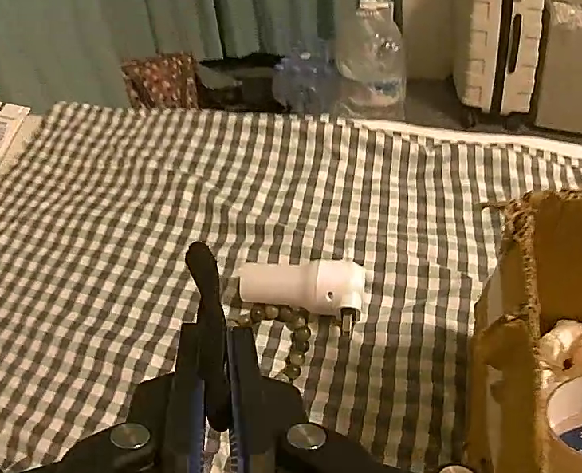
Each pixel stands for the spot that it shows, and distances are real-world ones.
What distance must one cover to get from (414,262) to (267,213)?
0.15 m

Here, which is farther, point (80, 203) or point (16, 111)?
point (80, 203)

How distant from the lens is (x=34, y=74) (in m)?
1.09

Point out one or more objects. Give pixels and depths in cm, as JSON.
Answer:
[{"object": "white plug", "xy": [307, 286], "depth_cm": 37.3}]

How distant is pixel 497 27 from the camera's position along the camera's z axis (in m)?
1.45

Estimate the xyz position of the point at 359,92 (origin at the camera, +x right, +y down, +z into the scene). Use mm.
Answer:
(240, -476, 1594)

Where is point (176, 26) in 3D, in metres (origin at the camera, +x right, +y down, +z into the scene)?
(-0.468, -0.894, 1.924)

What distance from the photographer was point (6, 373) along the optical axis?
0.35m

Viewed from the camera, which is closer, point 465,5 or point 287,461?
point 287,461

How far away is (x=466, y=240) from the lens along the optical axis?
42.9 cm

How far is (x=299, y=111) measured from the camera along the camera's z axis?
170.2 centimetres

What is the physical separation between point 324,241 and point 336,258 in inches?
0.92

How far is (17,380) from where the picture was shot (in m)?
0.35

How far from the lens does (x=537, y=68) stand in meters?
1.55

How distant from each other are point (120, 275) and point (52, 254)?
0.09 metres

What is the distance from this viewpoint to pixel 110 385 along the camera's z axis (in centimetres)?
34.8

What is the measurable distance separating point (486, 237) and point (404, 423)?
199 millimetres

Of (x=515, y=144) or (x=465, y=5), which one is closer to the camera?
(x=515, y=144)
